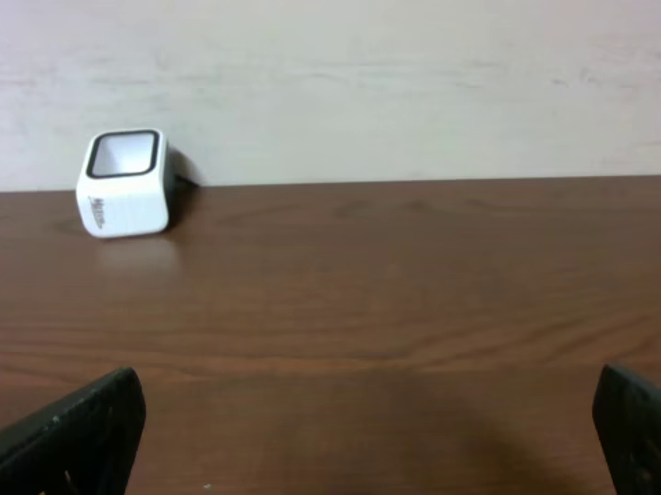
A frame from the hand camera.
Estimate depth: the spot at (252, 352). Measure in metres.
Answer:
~0.341 m.
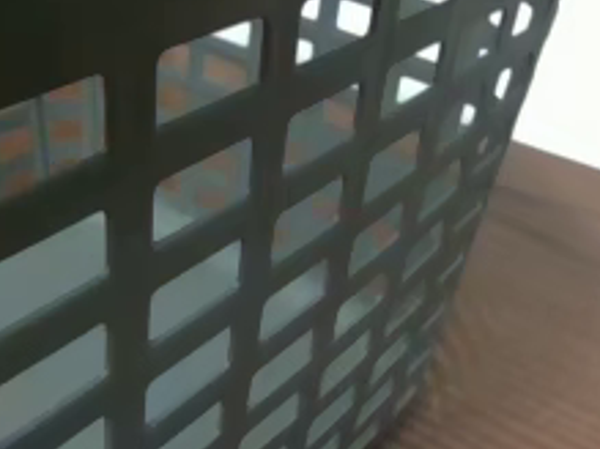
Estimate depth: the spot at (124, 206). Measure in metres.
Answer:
~0.137 m.
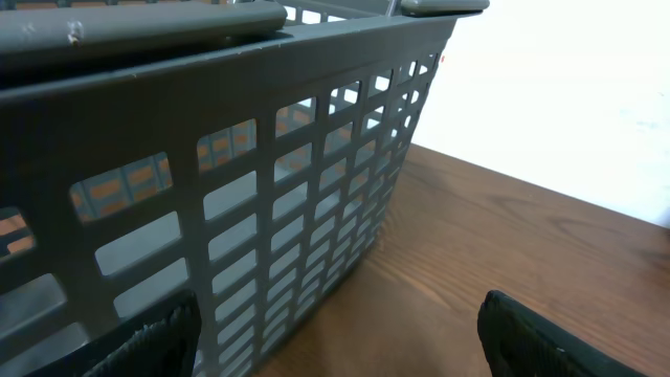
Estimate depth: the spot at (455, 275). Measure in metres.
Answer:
~0.393 m.
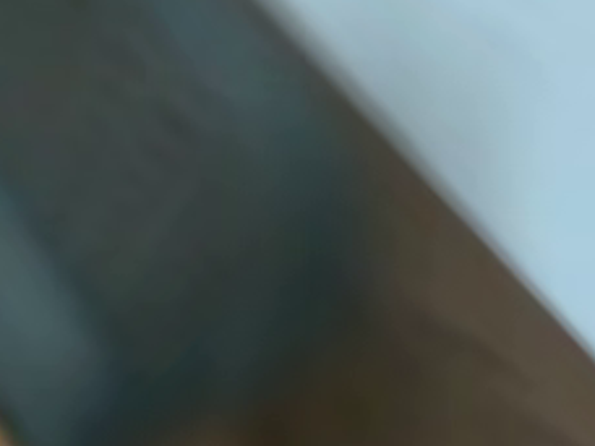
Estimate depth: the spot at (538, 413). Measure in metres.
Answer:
~0.608 m.
